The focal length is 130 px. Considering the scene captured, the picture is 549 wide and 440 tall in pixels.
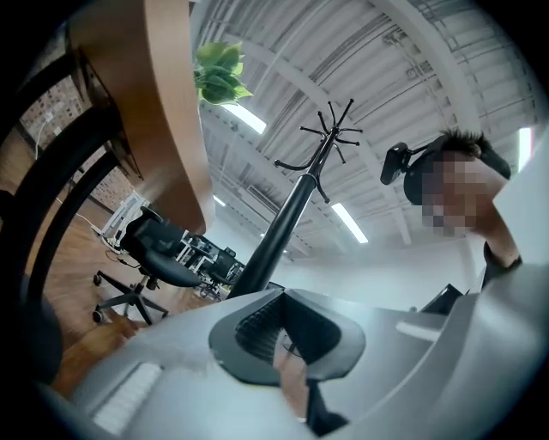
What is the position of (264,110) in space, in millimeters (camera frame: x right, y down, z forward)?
(-276, -2014, 1837)

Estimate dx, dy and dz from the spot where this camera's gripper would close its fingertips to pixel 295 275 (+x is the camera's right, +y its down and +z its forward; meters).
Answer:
(0.604, 1.996, 4.837)

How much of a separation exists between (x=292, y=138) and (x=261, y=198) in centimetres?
178.2

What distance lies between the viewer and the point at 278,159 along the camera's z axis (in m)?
2.575

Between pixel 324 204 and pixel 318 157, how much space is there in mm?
2820

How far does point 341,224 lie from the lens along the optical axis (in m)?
3.274

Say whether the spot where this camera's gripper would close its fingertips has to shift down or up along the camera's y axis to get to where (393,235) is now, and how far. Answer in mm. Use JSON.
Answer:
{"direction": "down", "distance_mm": 216}

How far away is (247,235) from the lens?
5.387 m

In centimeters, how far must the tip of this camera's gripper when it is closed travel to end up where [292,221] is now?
16.8

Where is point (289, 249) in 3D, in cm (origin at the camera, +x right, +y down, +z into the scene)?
(38.8, 105.9, 530.1)

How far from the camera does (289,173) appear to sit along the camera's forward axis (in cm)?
273.8

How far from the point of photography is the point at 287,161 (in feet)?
8.327

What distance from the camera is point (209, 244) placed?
15.552ft

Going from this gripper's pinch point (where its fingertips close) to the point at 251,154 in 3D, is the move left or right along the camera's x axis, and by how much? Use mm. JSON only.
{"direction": "left", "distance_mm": 617}

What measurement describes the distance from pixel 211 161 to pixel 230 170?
0.765 meters

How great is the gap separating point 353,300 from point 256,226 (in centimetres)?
444.4

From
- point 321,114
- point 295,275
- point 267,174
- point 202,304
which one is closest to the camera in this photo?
point 321,114

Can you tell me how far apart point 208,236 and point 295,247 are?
350.4cm

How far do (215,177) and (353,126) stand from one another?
3.796 m

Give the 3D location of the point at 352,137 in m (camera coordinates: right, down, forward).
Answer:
(1.013, -1.216, 1.456)

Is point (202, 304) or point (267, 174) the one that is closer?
point (202, 304)

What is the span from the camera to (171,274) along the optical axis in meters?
0.580

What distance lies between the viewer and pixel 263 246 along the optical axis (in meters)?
0.233

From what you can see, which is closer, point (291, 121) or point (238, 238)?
point (291, 121)

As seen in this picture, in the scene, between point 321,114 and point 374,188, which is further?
point 374,188

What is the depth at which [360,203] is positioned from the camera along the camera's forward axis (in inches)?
98.59

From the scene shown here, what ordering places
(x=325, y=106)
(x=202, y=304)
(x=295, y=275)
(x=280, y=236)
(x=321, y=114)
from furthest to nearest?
1. (x=295, y=275)
2. (x=202, y=304)
3. (x=325, y=106)
4. (x=321, y=114)
5. (x=280, y=236)
